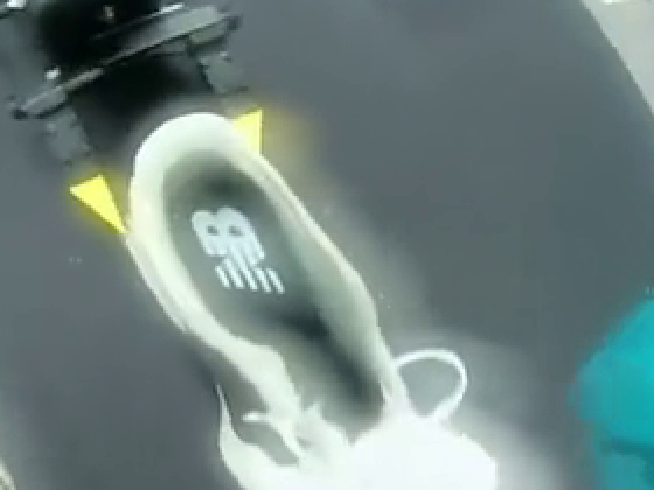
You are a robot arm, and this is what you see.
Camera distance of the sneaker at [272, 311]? approximately 10.4 in
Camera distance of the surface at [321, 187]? approximately 13.0 in
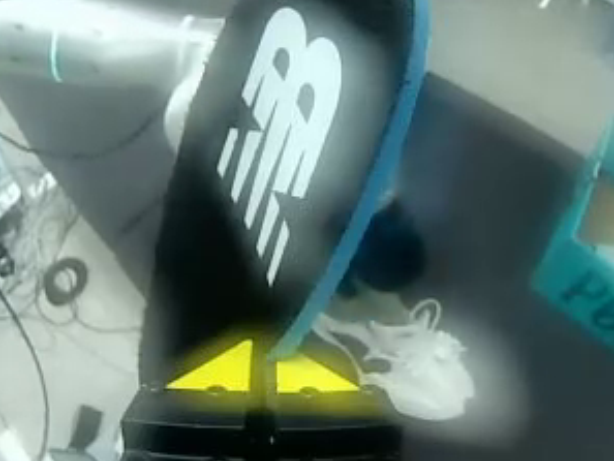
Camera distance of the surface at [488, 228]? approximately 26.2 in
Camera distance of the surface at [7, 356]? approximately 54.1 in
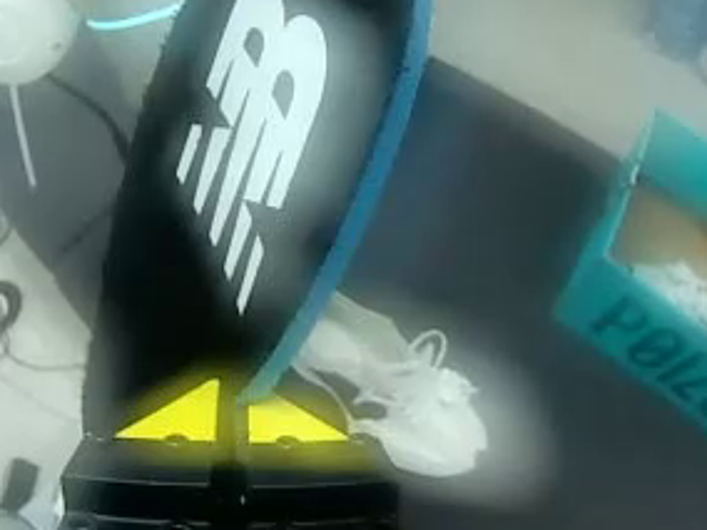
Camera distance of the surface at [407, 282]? approximately 26.4 in
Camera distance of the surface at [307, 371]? approximately 22.6 in
